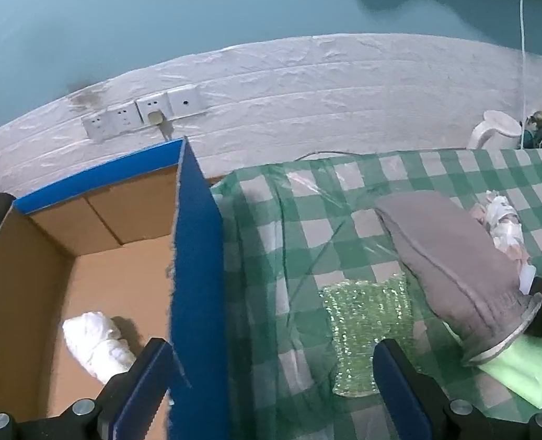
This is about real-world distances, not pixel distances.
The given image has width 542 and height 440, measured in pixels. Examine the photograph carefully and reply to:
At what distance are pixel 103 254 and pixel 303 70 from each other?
24.73 inches

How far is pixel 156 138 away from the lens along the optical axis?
32.61 inches

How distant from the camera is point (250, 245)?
315mm

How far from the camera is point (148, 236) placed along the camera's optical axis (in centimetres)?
33.9

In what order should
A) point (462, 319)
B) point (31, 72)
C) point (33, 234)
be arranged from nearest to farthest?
point (462, 319)
point (33, 234)
point (31, 72)

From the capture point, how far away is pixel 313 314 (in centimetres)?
26.6

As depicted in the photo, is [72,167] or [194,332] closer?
[194,332]

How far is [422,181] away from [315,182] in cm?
13.6

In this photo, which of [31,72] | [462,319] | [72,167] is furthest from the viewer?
[72,167]

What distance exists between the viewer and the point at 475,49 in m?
0.661

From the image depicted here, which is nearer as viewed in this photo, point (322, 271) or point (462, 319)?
point (462, 319)

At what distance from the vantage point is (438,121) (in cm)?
84.5

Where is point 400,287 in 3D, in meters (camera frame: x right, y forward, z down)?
(0.120, 0.275, 0.061)

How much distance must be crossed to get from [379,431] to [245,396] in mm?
108

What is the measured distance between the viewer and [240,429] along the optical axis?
0.199 metres

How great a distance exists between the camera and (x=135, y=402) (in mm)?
72

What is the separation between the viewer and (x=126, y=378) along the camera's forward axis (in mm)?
80

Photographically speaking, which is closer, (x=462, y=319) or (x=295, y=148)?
(x=462, y=319)

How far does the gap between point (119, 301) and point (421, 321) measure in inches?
11.72

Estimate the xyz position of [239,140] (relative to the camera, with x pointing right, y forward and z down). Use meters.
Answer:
(-0.087, 0.867, -0.222)

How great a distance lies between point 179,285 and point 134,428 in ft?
0.340

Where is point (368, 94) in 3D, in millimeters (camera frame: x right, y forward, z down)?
(255, 783, -340)

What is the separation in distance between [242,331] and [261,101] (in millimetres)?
665
